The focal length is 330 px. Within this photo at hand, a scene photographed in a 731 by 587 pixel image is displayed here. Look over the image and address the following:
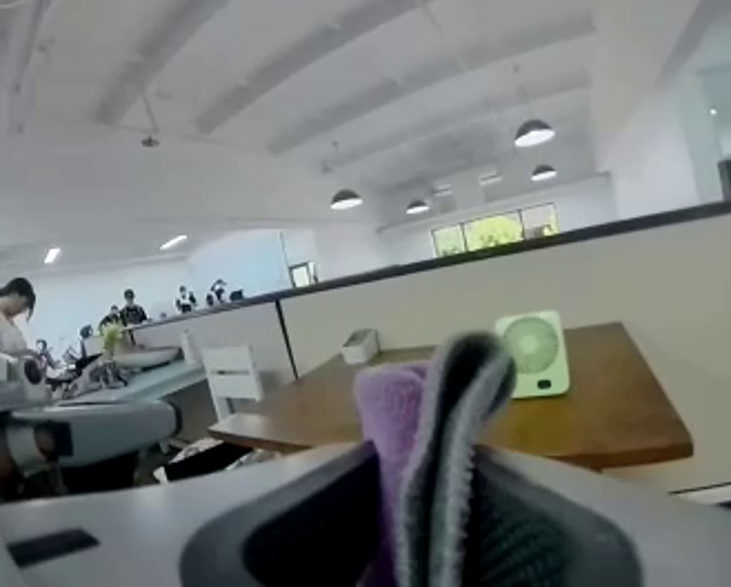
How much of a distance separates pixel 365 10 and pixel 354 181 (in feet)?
12.630

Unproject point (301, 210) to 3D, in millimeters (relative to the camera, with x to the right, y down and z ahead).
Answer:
(-1271, -1601, 6397)

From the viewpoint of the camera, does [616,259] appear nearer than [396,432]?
No

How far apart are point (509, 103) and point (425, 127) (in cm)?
153.5

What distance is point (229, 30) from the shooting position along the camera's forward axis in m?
2.954

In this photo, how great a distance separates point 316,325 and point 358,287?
0.270 m

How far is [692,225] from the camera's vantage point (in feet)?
2.110

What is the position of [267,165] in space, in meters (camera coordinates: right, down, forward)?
(-1.864, -2.345, 5.971)

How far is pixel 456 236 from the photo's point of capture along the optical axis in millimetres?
6424

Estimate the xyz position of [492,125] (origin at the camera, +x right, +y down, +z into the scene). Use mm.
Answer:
(2231, -3066, 5334)

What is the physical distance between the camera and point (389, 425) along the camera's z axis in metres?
0.097

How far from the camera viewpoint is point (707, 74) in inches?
74.79

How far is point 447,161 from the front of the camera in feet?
20.938

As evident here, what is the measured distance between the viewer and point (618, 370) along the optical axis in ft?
1.790

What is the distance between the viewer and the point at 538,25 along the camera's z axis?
313.1 cm

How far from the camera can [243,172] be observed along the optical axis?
5699mm

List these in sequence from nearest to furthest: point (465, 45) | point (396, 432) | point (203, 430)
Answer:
point (396, 432) < point (203, 430) < point (465, 45)

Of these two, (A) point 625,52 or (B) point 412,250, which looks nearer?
(A) point 625,52

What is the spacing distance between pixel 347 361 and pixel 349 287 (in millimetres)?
277

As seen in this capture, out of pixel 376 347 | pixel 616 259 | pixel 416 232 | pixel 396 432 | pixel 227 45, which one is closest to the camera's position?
pixel 396 432

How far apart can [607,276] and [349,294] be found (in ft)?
2.894

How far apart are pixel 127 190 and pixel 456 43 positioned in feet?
17.097

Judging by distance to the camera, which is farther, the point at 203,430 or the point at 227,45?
the point at 227,45
